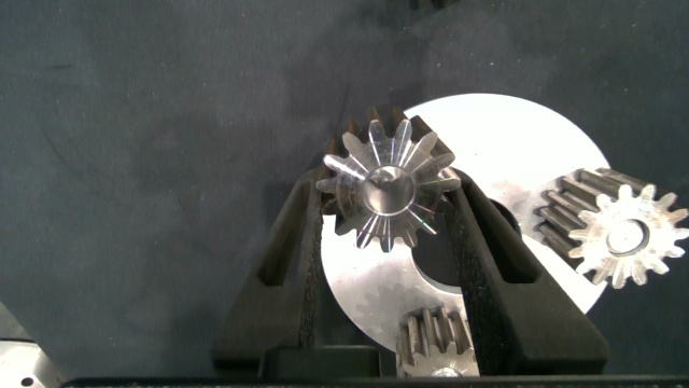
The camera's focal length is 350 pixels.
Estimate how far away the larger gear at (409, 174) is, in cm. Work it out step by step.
Actual span ≈ 3.7 cm
Edge pixels: (339, 210), (451, 154)
Span in the image = √((451 − 339)² + (210 − 154)²) = 125 px
Depth = focal length × actual span ÷ span in the image = 350 × 3.7 ÷ 125 = 10.4 cm
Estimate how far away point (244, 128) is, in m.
0.161
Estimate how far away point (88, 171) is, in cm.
17.4
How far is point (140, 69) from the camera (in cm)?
15.8
